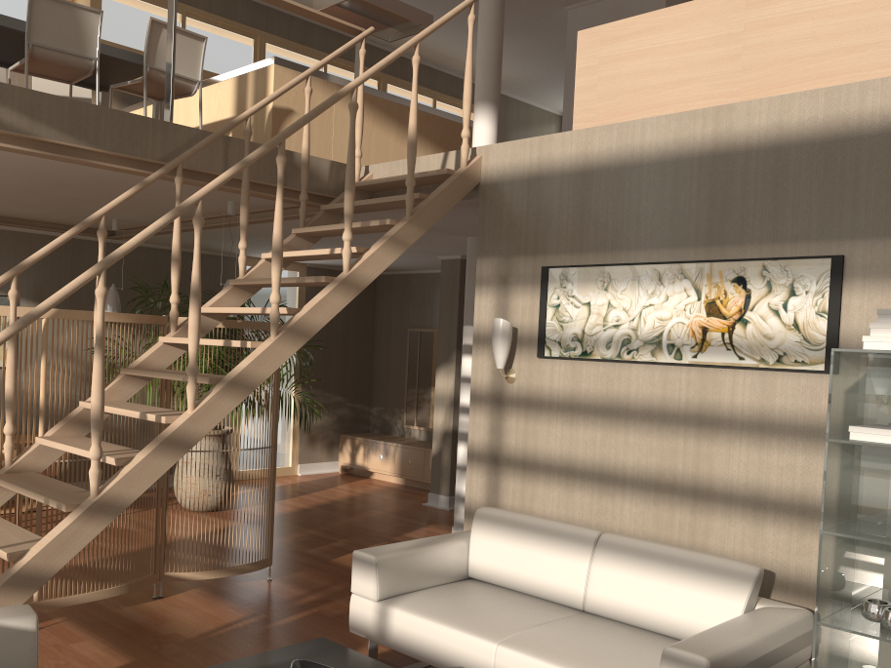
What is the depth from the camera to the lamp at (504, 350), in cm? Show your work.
Edges: (503, 318), (506, 382)
Actual size across the line of sight ≈ 34.9 cm
Apparent size = √((506 - 503)² + (382 - 318)²) = 64 px
Focal length ≈ 870 px
Distance = focal length × actual size / apparent size = 870 × 34.9 / 64 = 474.4 cm
